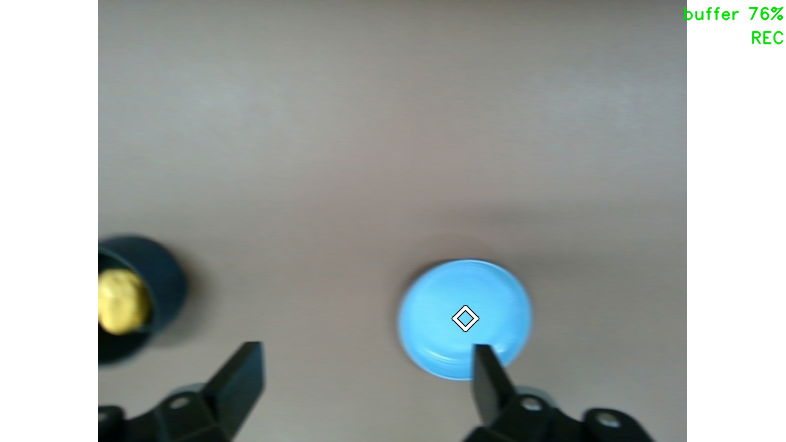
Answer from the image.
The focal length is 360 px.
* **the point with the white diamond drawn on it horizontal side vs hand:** right
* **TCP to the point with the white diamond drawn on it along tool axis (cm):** 37.3
